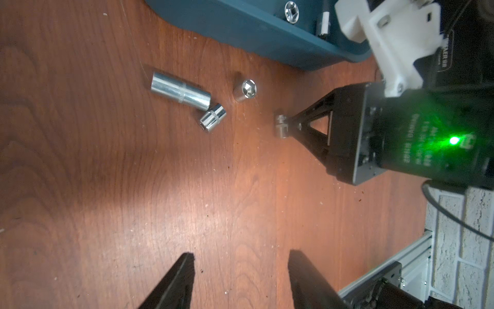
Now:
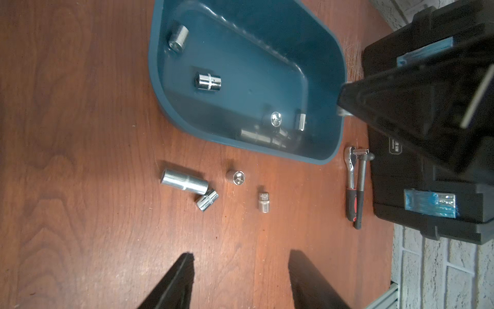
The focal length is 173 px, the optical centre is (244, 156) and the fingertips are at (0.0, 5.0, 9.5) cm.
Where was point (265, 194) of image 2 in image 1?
[282, 116]
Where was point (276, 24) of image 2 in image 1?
out of view
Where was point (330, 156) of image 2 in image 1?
[365, 53]
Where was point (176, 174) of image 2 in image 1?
[168, 79]
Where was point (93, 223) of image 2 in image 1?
[76, 140]
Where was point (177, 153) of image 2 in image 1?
[169, 58]
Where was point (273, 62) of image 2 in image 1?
out of view
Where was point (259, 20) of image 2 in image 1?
out of view
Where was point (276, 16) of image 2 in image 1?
out of view
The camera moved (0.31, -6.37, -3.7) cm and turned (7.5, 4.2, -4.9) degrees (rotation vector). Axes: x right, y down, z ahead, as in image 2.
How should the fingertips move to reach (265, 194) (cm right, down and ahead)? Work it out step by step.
In image 1: (282, 116)
Lens distortion: small, but non-square pixels can throw off triangulation
Depth ≈ 24.7 cm
Right of the camera ≈ 3.0 cm
Down from the camera ≈ 5.1 cm
From the fingertips = (right, down, depth) − fingertips = (3.0, 5.1, 24.7) − (0.0, 5.0, 9.5) = (3.0, 0.1, 15.2) cm
Would closing now pinch that exact spot? no
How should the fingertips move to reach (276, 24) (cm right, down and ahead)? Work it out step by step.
In image 1: out of view, so can't triangulate
Depth ≈ 22.2 cm
Right of the camera ≈ 4.2 cm
Down from the camera ≈ -15.9 cm
From the fingertips = (right, down, depth) − fingertips = (4.2, -15.9, 22.2) − (0.0, 5.0, 9.5) = (4.2, -20.9, 12.7) cm
Would closing now pinch that exact spot? no
